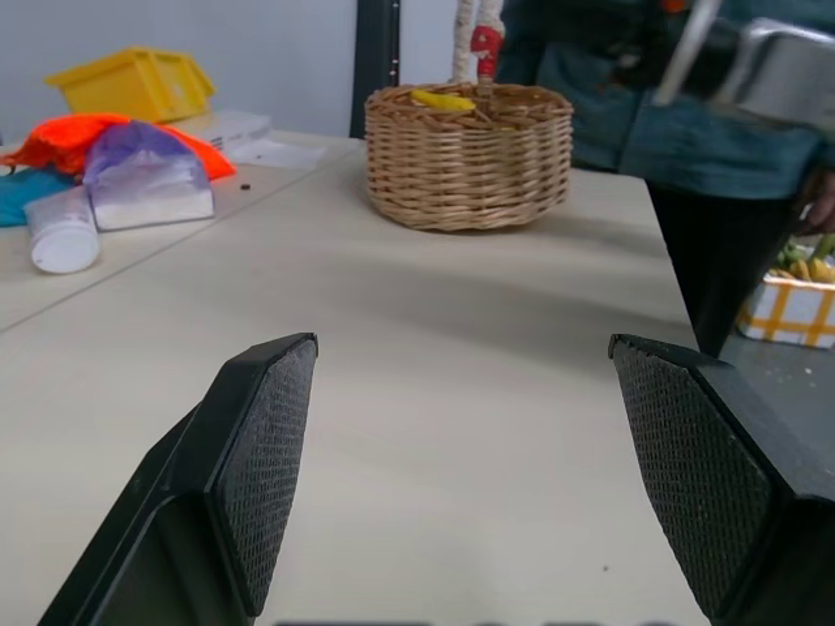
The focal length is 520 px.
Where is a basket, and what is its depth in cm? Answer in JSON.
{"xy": [470, 155], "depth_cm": 42.4}
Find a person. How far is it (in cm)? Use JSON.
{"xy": [625, 104], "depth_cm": 71.5}
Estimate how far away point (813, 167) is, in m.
0.730
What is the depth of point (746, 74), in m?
0.291
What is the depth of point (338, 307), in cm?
32.8
